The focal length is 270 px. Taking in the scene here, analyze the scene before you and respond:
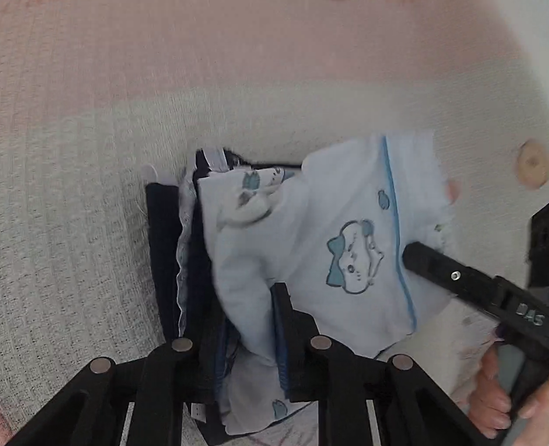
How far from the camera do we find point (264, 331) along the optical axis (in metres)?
0.104

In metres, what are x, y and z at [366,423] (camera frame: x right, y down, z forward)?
(0.024, 0.048, 0.048)

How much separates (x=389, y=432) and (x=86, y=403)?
0.272 feet

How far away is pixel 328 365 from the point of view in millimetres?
71

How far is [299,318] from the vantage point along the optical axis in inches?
3.78

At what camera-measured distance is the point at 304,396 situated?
6.9 centimetres

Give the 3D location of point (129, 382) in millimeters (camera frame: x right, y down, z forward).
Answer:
(-44, 50, 63)

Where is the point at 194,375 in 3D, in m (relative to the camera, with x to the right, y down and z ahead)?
(-0.024, 0.047, 0.070)

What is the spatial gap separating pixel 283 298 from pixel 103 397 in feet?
0.255

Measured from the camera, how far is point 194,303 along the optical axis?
0.105 meters

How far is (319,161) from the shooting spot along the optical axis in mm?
138

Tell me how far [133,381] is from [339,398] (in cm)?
6.1

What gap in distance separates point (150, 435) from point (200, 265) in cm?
7.3

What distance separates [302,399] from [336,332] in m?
0.070

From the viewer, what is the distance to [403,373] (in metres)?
0.065

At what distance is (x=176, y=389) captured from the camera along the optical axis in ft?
0.200

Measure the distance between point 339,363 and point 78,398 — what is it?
80 mm

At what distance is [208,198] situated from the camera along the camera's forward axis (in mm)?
108
